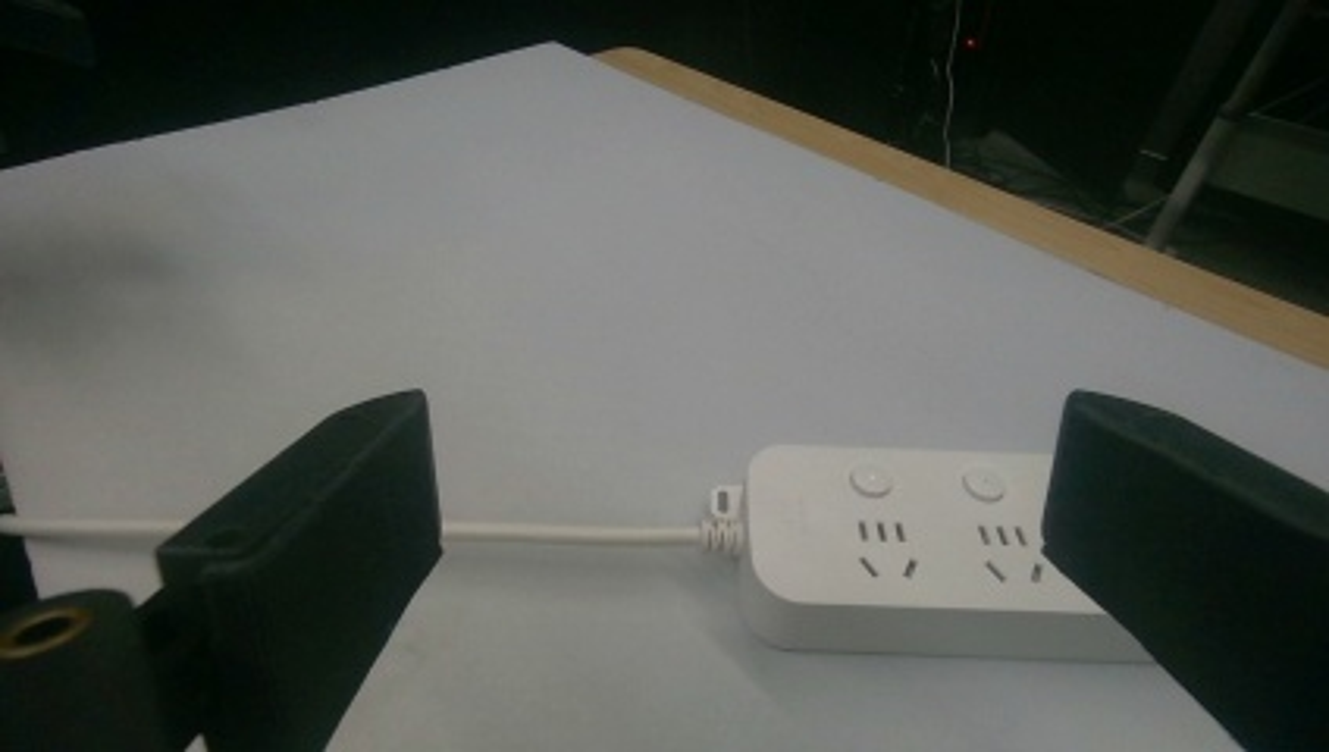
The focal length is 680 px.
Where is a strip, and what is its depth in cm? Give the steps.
Pixel: (910, 549)
Edges: (924, 652), (930, 448)
Size in the image = √((930 - 924)² + (652 - 448)²) = 204 px
Real size ≈ 7.3 cm
Depth = focal length × real size / size in the image = 680 × 7.3 / 204 = 24.3 cm
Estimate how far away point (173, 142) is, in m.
0.504
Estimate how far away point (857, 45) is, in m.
1.517
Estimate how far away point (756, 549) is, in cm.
22.5
